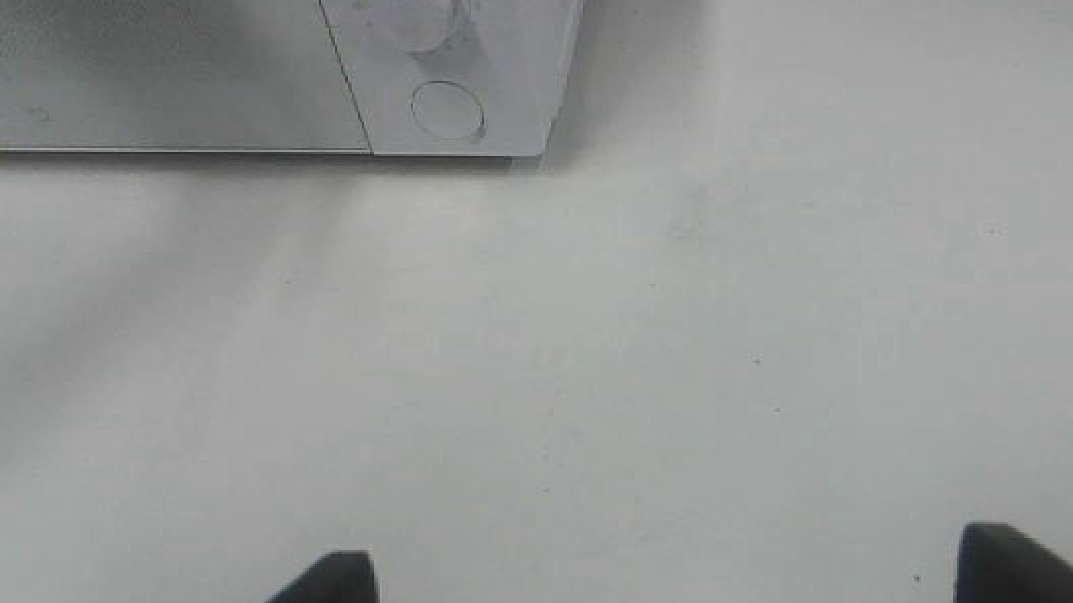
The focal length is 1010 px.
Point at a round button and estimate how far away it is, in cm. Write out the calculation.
Pixel: (450, 112)
Edge pixels: (413, 110), (482, 110)
Size in pixels = 482 - 413 = 69 px
Actual size ≈ 3.5 cm
Distance = focal length * actual size / size in pixels = 1010 * 3.5 / 69 = 51.2 cm
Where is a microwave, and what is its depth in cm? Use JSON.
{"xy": [362, 25], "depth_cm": 47.5}
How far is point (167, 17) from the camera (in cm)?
48.1
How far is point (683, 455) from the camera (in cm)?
42.6
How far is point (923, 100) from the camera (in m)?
0.570
